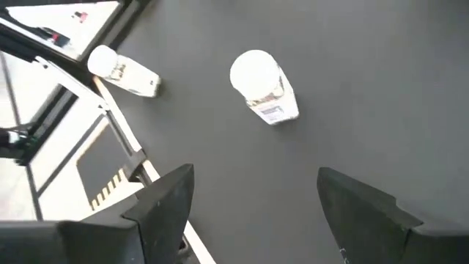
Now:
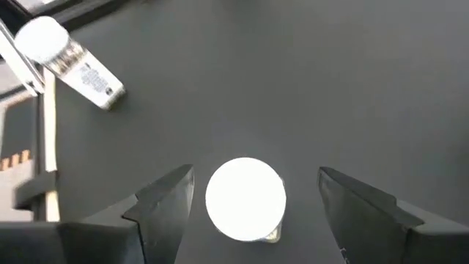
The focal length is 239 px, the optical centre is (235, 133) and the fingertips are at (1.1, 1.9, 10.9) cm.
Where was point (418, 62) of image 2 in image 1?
out of view
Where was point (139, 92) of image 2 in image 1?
[173, 80]
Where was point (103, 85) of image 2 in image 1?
[147, 79]
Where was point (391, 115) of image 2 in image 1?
out of view
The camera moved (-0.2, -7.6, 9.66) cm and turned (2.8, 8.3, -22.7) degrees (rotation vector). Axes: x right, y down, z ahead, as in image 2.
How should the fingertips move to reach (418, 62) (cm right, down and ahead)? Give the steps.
Match in image 1: out of view, so can't triangulate
Depth by eye ≈ 26.0 cm
Right of the camera ≈ 20.3 cm
Down from the camera ≈ -7.8 cm
From the fingertips = (right, down, depth) − fingertips = (20.3, -7.8, 26.0) − (1.1, 1.9, 10.9) = (19.2, -9.7, 15.1) cm
Between the fingers? no
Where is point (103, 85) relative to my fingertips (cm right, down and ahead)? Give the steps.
Match in image 1: (147, 79)
Lens distortion: small
Without the rotation = (147, 79) rotated by (-2.8, -8.3, 22.7) degrees = (135, 50)
Shift in y = 50 − 85 = -35 px
Pixels from centre = 50 − 133 = -83 px
Depth = (focal length × move down − pixels from centre × move ahead) / shift = (239 × (-7.6) − (-83) × 9.66) / (-35) = (-1816.4 − (-801.78)) / (-35) = -1014.62 / (-35) = 29.0 cm
Right of the camera = (x − centre x) × depth / focal length = (103 − 235) × 29.0 / 239 = -16.0 cm
Down from the camera = (y − centre y) × depth / focal length = (85 − 133) × 29.0 / 239 = -5.8 cm
From the fingertips = (right, down, depth) − fingertips = (-16.0, -5.8, 29.0) − (1.1, 1.9, 10.9) = (-17.1, -7.7, 18.1) cm
Between the fingers? no
